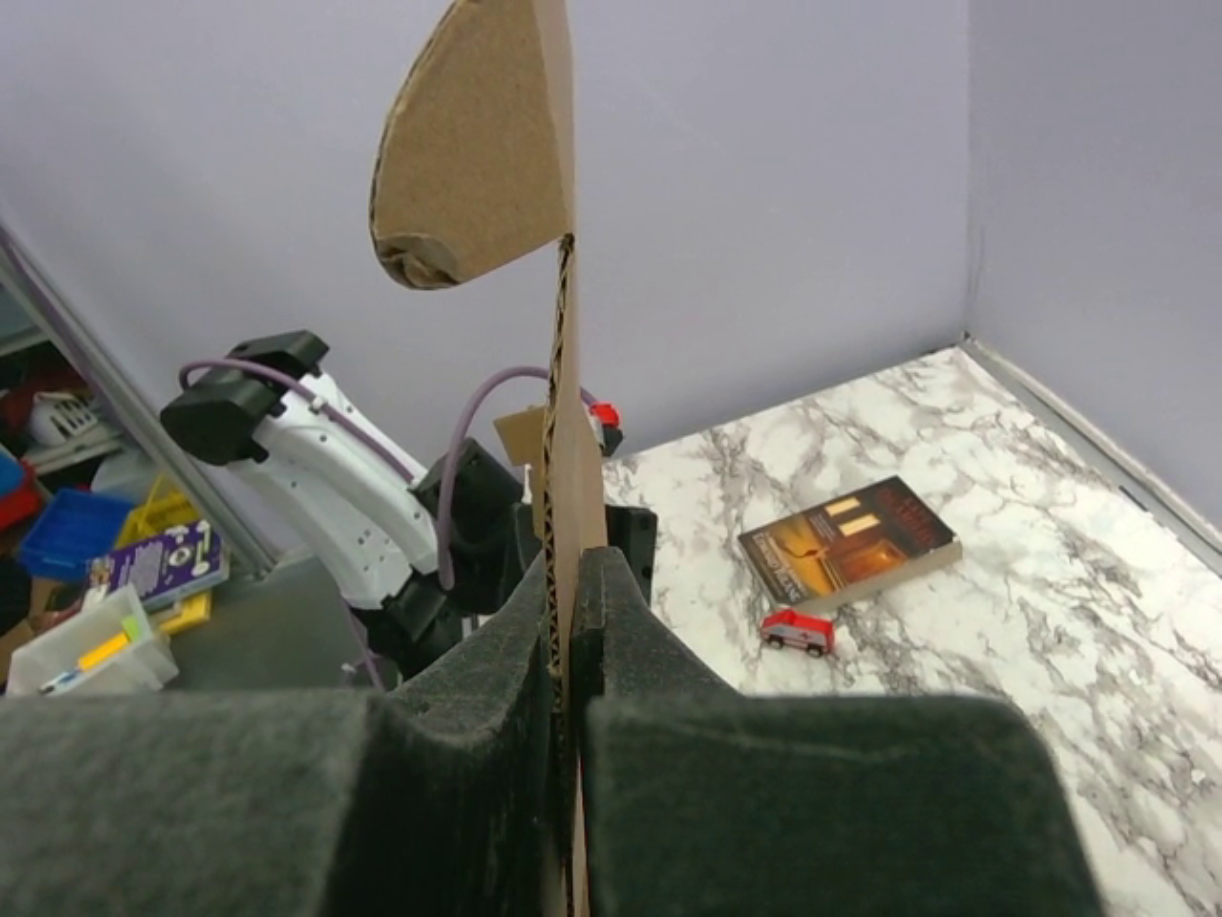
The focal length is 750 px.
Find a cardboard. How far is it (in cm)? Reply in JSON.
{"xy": [472, 172], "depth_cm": 12.4}
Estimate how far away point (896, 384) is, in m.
0.99
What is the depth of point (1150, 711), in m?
0.61
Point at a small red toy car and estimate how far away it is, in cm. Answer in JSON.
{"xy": [787, 629], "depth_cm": 72.2}
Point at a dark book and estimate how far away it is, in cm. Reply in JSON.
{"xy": [837, 553], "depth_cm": 78.9}
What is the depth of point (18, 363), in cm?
219.5
